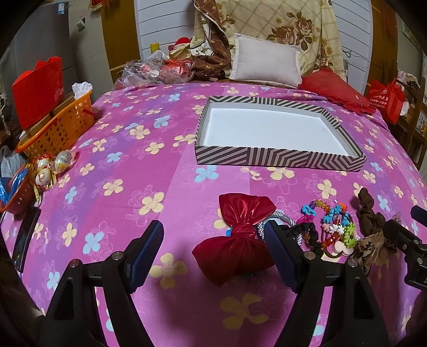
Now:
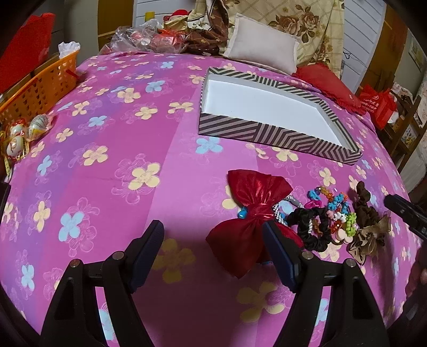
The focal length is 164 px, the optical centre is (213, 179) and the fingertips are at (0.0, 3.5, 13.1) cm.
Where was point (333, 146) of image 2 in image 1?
[331, 156]
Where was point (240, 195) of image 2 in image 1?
[226, 216]
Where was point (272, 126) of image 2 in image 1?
[261, 148]
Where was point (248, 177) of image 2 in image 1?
[234, 200]
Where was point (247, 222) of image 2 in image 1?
[229, 240]
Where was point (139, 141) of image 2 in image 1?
[148, 174]
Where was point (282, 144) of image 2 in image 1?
[276, 163]
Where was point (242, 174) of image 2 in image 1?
[230, 198]
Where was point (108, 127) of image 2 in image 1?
[123, 163]
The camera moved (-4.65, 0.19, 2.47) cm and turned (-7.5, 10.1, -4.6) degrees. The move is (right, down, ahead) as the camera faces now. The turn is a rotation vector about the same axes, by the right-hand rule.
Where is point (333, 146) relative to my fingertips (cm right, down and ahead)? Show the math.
In image 1: (331, 156)
Lens distortion: too large to triangulate
Depth by eye ≈ 21.9 cm
Right of the camera ≈ 20.3 cm
Down from the camera ≈ -5.6 cm
Offset = (right, down, depth) − fingertips = (20.3, -5.6, 21.9) − (0.0, 3.5, 13.1) = (20.3, -9.1, 8.8) cm
If I closed now, would that point be between the fingertips? no
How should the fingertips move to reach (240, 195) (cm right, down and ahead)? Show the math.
In image 1: (226, 216)
Lens distortion: small
Without the rotation = (226, 216) rotated by (7.5, -10.1, 4.6) degrees = (195, 194)
Disparity in x = 195 − 240 = -45 px
Pixels from centre = 195 − 213 = -18 px
Depth = (focal length × move right − pixels from centre × move ahead) / disparity = (164 × (-4.65) − (-18) × 2.47) / (-45) = (-762.6 − (-44.46)) / (-45) = -718.14 / (-45) = 16.0 cm
Right of the camera = (x − centre x) × depth / focal length = (240 − 213) × 16.0 / 164 = 2.6 cm
Down from the camera = (y − centre y) × depth / focal length = (195 − 179) × 16.0 / 164 = 1.6 cm
Offset = (right, down, depth) − fingertips = (2.6, 1.6, 16.0) − (0.0, 3.5, 13.1) = (2.6, -1.9, 2.9) cm
If I closed now, would that point be between the fingertips? no
